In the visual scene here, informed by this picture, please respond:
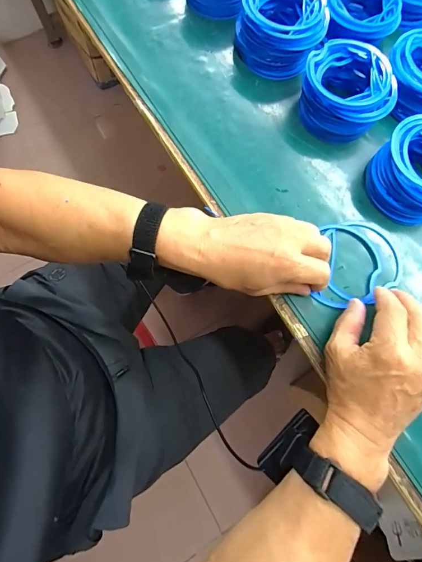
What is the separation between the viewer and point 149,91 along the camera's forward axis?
0.405m

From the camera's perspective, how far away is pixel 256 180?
0.394m

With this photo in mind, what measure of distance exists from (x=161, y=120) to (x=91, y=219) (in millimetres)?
186

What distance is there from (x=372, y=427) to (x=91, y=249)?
0.950 feet

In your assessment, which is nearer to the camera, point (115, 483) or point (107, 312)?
point (115, 483)

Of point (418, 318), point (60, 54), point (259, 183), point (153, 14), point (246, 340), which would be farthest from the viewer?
point (60, 54)

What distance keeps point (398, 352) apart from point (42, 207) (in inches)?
12.83

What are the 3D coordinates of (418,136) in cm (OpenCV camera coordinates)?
(24.0, -16.9, 37.7)

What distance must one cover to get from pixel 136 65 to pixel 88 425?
0.468 metres

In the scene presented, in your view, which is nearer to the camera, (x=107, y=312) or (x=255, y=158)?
(x=255, y=158)

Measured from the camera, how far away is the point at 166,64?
420 mm

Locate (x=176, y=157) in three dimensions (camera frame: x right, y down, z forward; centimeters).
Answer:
(-4.3, -15.2, 39.5)

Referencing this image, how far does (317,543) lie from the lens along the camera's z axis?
0.272 meters

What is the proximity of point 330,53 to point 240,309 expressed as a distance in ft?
2.793

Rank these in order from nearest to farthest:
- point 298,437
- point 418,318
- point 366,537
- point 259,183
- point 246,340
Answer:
1. point 418,318
2. point 298,437
3. point 259,183
4. point 246,340
5. point 366,537

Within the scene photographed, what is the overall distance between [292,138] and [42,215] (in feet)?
0.991

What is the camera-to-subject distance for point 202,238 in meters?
0.306

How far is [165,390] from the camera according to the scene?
55.1 centimetres

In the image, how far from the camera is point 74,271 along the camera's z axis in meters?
0.554

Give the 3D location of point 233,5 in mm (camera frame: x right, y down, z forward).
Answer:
(31, -380, 426)

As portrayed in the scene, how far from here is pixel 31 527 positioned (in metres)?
0.260

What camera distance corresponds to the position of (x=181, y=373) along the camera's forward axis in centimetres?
57.4

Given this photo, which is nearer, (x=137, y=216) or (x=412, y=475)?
(x=137, y=216)
